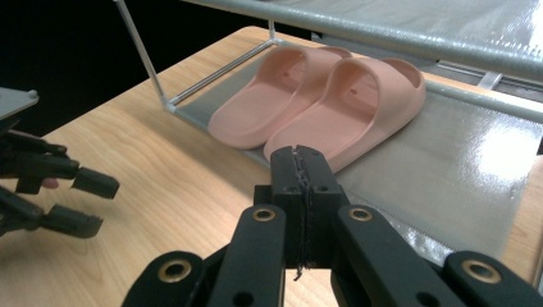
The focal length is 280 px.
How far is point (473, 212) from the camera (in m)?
0.267
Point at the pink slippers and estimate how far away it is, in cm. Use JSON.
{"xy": [320, 96], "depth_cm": 37.7}
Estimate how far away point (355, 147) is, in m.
0.308
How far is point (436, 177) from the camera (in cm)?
30.0
